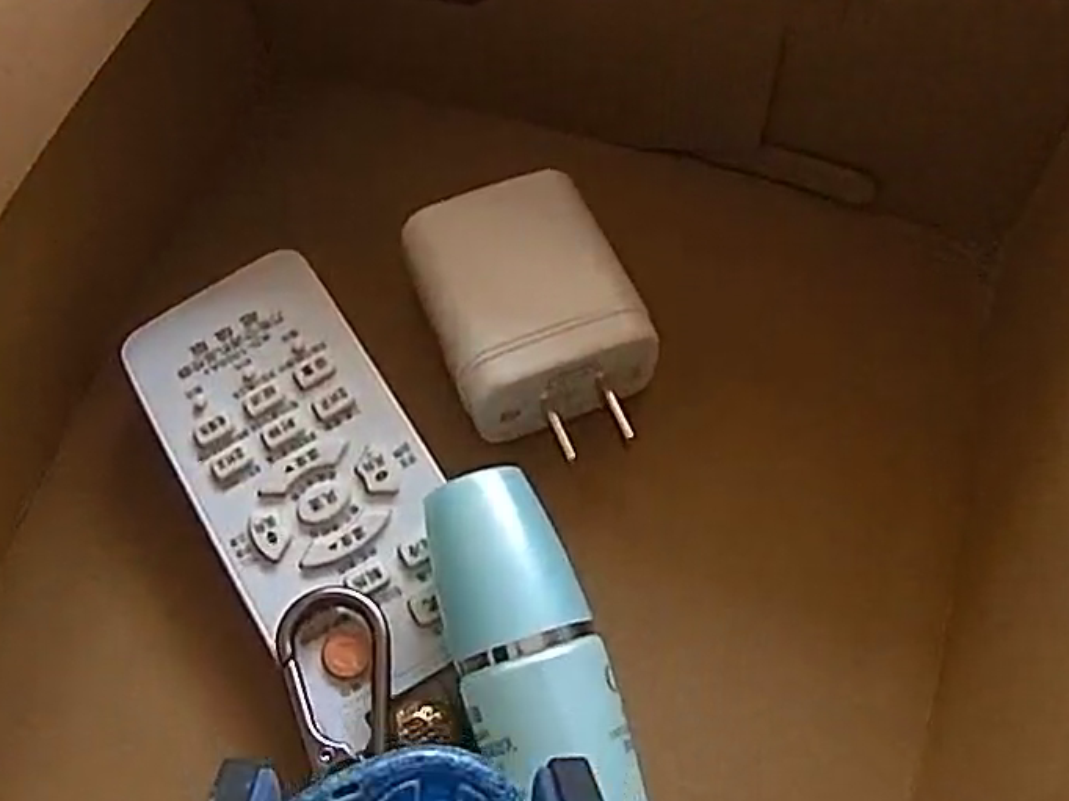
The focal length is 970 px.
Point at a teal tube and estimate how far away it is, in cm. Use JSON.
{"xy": [521, 598], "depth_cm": 15.9}
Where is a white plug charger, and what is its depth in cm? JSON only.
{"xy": [529, 308], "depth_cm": 19.1}
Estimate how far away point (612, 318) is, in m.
0.188
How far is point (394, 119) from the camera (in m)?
0.244
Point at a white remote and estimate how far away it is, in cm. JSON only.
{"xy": [270, 409], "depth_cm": 19.5}
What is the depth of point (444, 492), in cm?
16.7
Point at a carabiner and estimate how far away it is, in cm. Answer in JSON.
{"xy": [333, 660], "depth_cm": 18.2}
